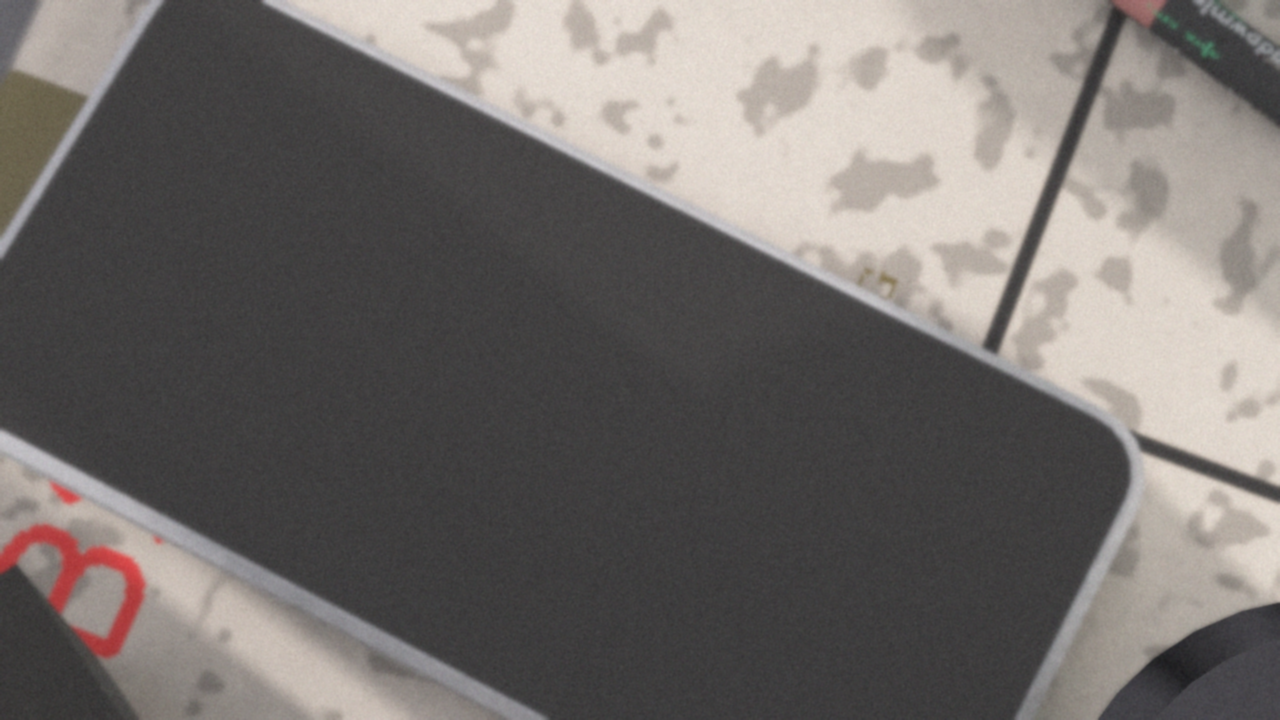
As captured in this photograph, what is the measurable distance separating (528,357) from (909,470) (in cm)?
5.3

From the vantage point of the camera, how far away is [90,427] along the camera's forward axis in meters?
0.417

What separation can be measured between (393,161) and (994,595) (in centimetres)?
10.0

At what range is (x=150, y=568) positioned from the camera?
42.0 centimetres

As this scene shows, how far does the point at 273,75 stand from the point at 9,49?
1.003 m

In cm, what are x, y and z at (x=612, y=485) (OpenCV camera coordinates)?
(-0.4, 1.7, 41.5)

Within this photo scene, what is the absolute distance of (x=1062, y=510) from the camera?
41.3 centimetres

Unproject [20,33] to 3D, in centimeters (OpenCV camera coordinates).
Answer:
(-27.6, -14.6, 140.5)

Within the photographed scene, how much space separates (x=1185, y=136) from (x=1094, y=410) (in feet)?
0.148

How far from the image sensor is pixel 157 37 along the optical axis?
433mm

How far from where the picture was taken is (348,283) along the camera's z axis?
42.3cm

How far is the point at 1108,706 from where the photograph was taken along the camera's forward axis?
283mm

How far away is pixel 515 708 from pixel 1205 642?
142 millimetres

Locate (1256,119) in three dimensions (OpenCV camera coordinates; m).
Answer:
(0.086, -0.033, 0.438)

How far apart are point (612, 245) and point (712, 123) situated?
2.6cm

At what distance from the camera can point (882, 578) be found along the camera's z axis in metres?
0.411

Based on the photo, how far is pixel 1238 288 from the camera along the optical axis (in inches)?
16.95

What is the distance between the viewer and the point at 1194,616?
41.7 centimetres
